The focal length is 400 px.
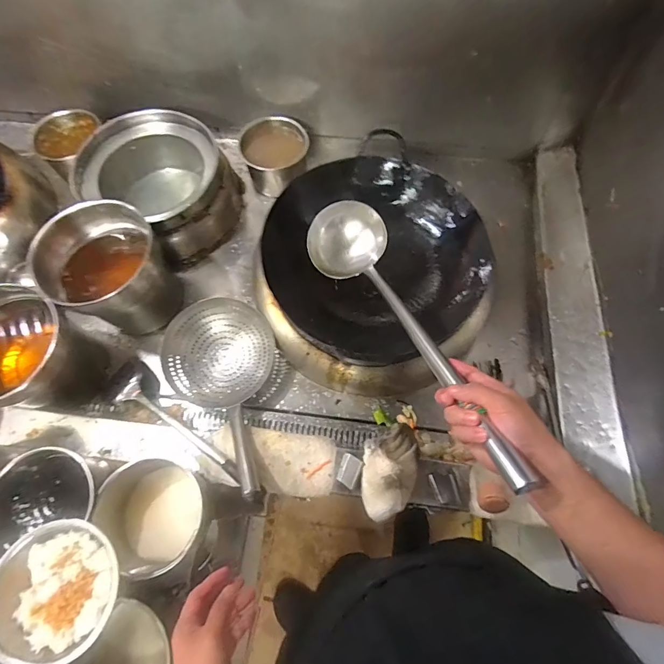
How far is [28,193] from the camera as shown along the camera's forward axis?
103.7 cm

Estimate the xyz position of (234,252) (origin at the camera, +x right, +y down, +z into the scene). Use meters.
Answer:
(-0.248, -0.202, 1.015)

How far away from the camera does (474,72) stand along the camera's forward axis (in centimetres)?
113.6

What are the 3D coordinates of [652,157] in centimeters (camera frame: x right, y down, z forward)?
(64.8, -35.3, 80.7)

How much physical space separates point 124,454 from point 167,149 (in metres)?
0.731

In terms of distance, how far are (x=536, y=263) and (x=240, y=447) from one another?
78.9 centimetres

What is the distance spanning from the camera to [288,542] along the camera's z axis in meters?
1.406

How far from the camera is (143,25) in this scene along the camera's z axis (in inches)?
36.90

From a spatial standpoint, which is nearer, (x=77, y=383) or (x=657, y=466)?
(x=657, y=466)

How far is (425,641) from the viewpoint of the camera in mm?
302

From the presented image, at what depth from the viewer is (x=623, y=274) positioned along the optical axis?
75.9 centimetres

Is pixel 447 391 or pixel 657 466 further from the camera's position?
pixel 657 466

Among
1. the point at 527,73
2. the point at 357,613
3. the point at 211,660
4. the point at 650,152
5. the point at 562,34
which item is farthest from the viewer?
the point at 527,73

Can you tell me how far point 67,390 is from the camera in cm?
86.6

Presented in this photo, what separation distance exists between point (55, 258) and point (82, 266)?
48mm

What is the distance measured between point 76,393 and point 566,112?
4.467 feet

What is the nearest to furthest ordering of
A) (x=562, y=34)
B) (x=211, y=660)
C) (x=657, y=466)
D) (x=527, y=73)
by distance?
1. (x=211, y=660)
2. (x=657, y=466)
3. (x=562, y=34)
4. (x=527, y=73)

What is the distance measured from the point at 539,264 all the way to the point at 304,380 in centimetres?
61.9

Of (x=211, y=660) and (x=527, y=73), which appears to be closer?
(x=211, y=660)

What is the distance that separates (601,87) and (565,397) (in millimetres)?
715

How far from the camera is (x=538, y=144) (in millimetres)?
1089

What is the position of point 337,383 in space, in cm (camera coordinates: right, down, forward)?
(1.2, 10.9, 84.1)

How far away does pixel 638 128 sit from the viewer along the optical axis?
84.7 cm
